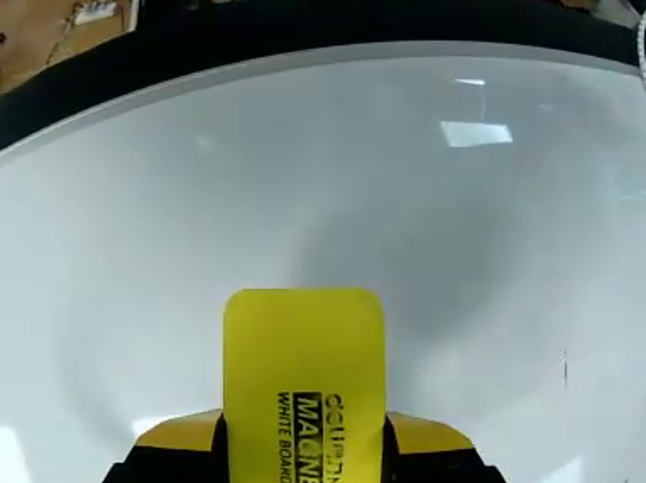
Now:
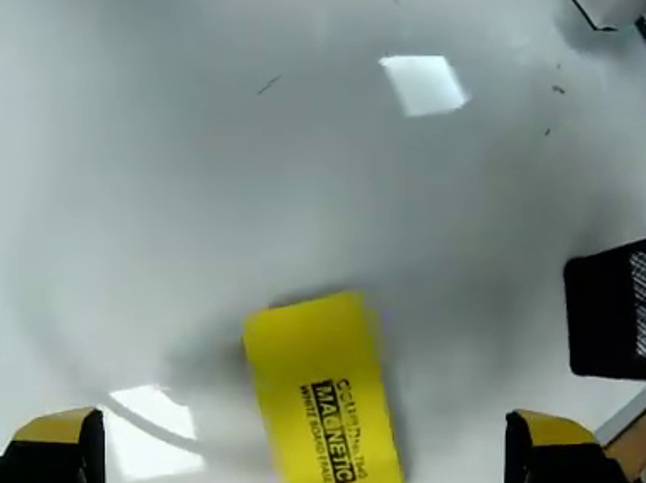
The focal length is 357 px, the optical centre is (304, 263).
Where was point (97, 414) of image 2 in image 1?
on the gripper
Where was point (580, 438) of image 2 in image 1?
on the gripper
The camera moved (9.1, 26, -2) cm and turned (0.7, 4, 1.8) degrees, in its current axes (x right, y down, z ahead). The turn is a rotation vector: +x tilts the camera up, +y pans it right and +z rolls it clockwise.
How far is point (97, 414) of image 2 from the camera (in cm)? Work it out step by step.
Same point in image 1: it moves with the camera, so can't triangulate
Depth by eye ≈ 8.6 cm
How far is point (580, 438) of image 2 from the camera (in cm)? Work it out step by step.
Same point in image 1: it moves with the camera, so can't triangulate
Depth by eye ≈ 6.2 cm
